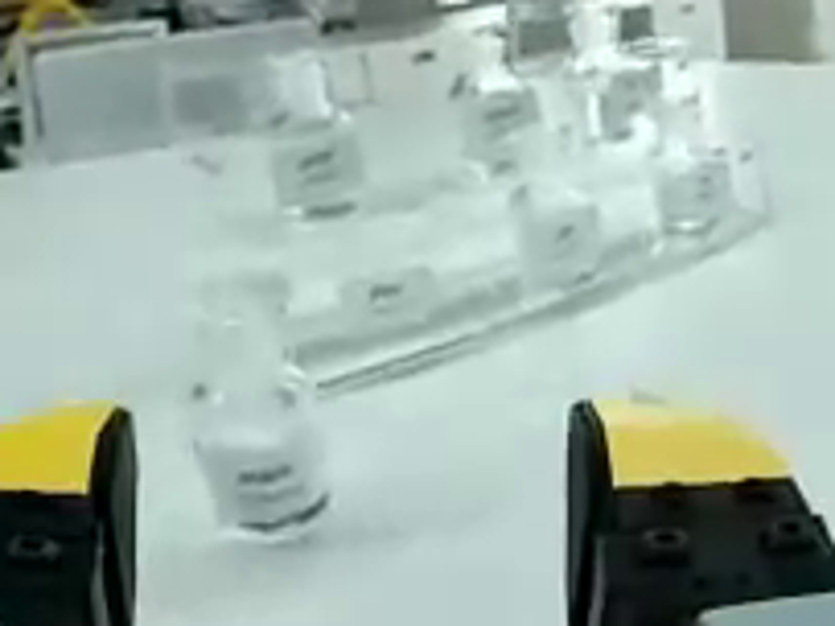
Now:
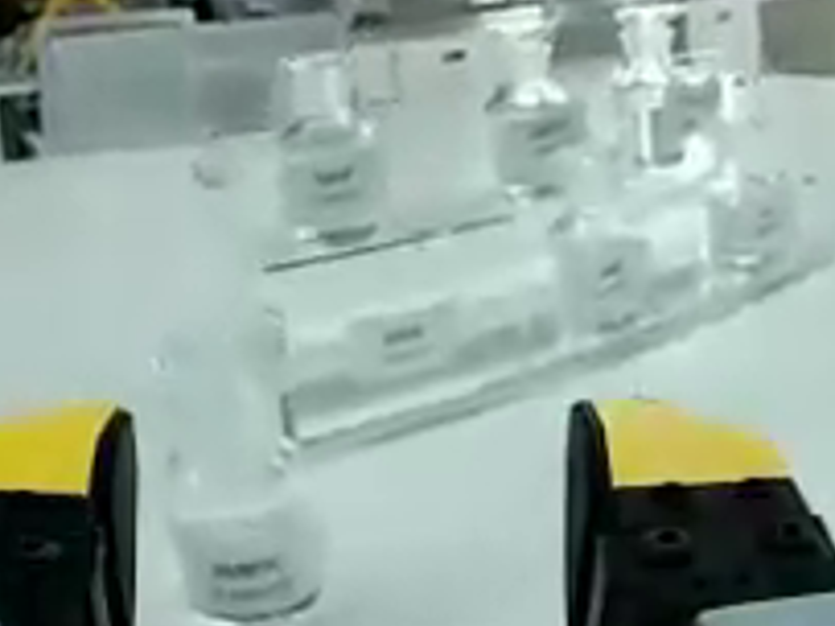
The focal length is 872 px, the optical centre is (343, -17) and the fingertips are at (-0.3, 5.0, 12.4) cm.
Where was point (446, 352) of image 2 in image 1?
[424, 309]
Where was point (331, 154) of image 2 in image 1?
[314, 140]
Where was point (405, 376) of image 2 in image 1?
[389, 330]
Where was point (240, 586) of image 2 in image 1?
[261, 497]
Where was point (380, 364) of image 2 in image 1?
[367, 318]
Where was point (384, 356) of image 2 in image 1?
[371, 310]
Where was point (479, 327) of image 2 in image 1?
[452, 290]
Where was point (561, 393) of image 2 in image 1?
[530, 351]
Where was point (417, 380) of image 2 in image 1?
[400, 334]
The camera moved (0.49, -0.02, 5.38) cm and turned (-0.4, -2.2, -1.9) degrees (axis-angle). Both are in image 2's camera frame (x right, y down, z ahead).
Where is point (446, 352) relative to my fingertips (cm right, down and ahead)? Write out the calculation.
In image 1: (424, 309)
Lens distortion: too large to triangulate
Estimated depth ≈ 34.2 cm
Right of the camera ≈ 4.3 cm
Down from the camera ≈ 15.5 cm
From the fingertips = (right, down, depth) - fingertips = (4.3, 15.5, 34.2) - (-0.3, 5.0, 12.4) = (4.6, 10.5, 21.8) cm
If I closed now, would that point be between the fingertips? no
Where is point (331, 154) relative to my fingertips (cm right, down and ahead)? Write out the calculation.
In image 1: (314, 140)
Lens distortion: small
Corrected for the turn = (314, 140) rotated by (0.4, 2.2, 1.9) degrees = (342, 133)
Disparity in y = 133 - 154 = -21 px
Pixels from centre = 133 - (-17) = 150 px
Depth = (focal length * move down - pixels from centre * move ahead) / disparity = (872 * (-0.02) - 150 * 5.38) / (-21) = (-17.44 - 807) / (-21) = -824.44 / (-21) = 39.3 cm
Right of the camera = (x - centre x) * depth / focal length = (331 - 343) * 39.3 / 872 = -0.5 cm
Down from the camera = (y - centre y) * depth / focal length = (154 - (-17)) * 39.3 / 872 = 7.7 cm
From the fingertips = (right, down, depth) - fingertips = (-0.5, 7.7, 39.3) - (-0.3, 5.0, 12.4) = (-0.2, 2.7, 26.9) cm
If I closed now, would that point be between the fingertips? no
